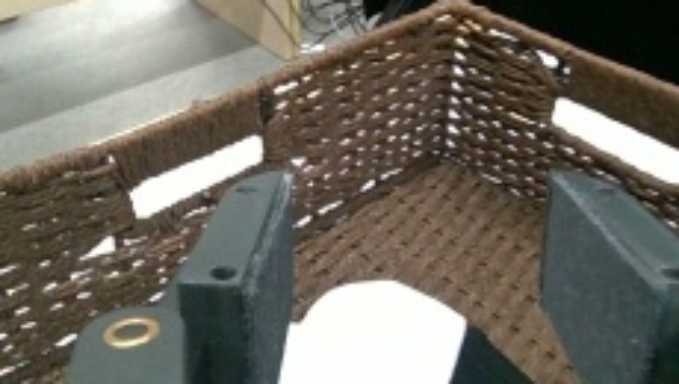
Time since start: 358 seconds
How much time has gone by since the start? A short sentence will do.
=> 358 seconds have gone by since the start.
which is deeper the spot at pixel (305,376) or the spot at pixel (414,240)
=> The spot at pixel (414,240).
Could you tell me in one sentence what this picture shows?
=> Two dark gripper fingers are held over an empty-looking brown woven basket with cut-out handles, with a grey surface and some cables in the background.
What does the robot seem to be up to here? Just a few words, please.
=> Reaching into a container
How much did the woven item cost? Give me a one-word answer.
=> Unknown
